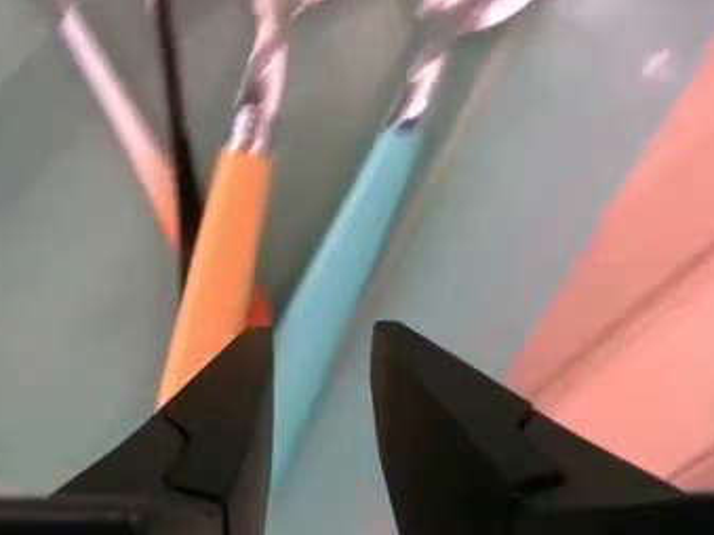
The side offset from the fingertips to the orange handle at 224,236 works out to 2 cm left.
Distance from the fingertips to the teal handle at 359,211: 7 cm.
The along-axis distance from the fingertips to the orange handle at 224,236 works out to 6 cm.
